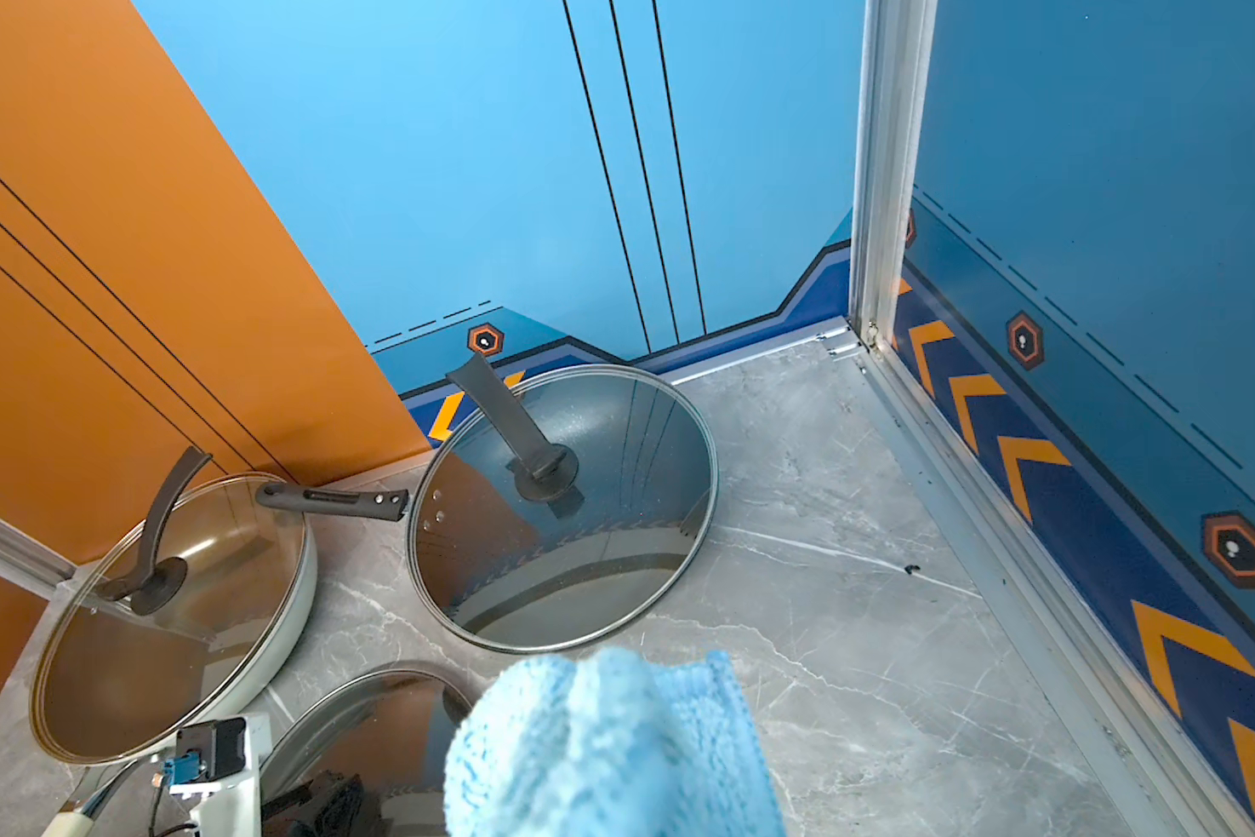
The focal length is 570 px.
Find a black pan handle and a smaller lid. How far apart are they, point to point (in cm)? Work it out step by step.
Black pan handle: at (284, 495), depth ≈ 61.5 cm
Smaller lid: at (131, 673), depth ≈ 63.3 cm
Offset in the image plane ≈ 25.8 cm
Depth offset = 63.3 − 61.5 = 1.8 cm
Total distance = √(offset in the image plane² + depth offset²) = √(25.8² + 1.8²) = 25.9 cm
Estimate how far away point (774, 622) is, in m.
0.500
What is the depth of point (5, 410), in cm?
68.0
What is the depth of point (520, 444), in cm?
51.5
